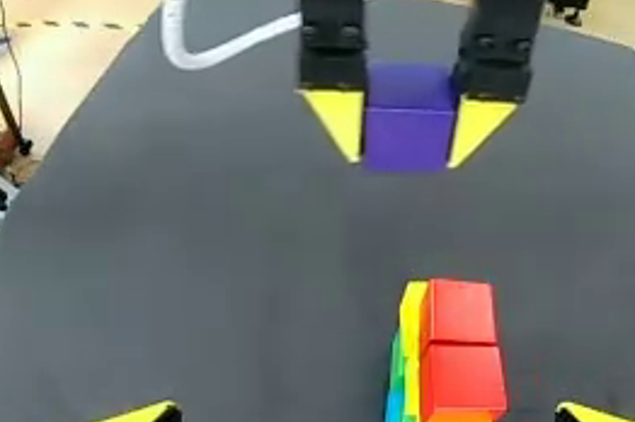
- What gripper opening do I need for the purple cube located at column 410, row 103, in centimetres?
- Approximately 3.2 cm.
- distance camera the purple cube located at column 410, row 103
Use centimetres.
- Approximately 17.7 cm.
